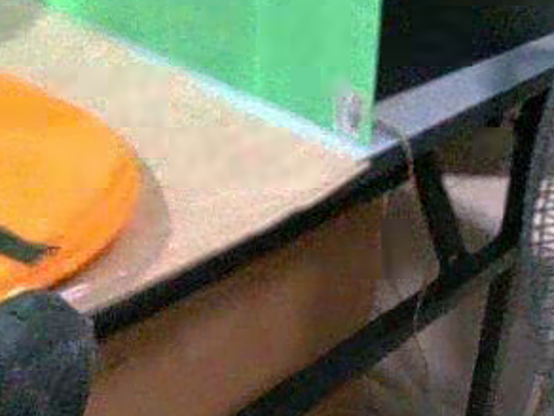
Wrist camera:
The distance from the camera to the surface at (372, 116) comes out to 415 millimetres.
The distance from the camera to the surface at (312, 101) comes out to 443 millimetres.
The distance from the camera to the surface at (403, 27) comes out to 401 millimetres.
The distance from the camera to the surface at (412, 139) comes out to 406 millimetres.
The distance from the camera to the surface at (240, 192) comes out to 374 millimetres.
